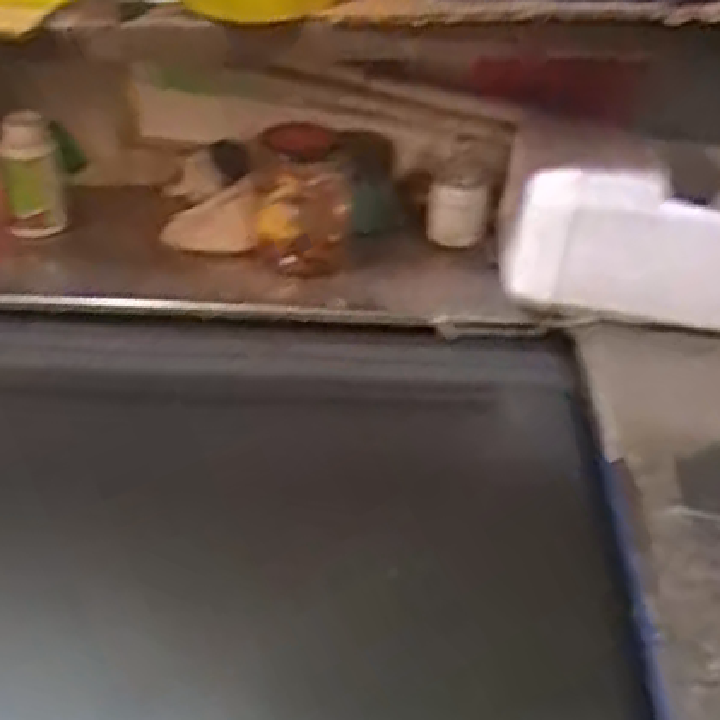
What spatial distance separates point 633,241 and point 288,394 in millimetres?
304

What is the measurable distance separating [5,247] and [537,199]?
1.614 feet

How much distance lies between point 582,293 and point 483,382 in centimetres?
11.2

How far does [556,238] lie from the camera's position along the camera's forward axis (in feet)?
2.990

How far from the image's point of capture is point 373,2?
2.603 feet

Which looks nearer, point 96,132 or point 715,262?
point 715,262

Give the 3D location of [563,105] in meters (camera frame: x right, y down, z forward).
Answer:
(0.194, -0.242, 1.074)

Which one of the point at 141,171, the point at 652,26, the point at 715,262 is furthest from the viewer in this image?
the point at 141,171

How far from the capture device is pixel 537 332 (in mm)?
960

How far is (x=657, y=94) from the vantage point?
42.30 inches

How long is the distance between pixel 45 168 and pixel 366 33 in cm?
34.7

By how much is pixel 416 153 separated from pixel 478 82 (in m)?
0.087

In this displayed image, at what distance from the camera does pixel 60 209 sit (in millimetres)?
1038

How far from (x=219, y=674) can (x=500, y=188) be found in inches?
20.03

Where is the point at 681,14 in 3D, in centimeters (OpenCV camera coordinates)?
(21.9, -23.5, 77.0)

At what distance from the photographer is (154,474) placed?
2.873 ft

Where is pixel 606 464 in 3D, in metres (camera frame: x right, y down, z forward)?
(0.181, 0.077, 0.818)

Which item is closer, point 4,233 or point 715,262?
point 715,262

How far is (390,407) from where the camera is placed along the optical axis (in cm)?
89.3

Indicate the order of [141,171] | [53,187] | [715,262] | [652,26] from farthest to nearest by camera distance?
1. [141,171]
2. [53,187]
3. [715,262]
4. [652,26]

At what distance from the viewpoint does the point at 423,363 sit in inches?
36.64

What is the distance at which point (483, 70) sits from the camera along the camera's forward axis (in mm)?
1023

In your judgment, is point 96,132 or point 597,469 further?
point 96,132
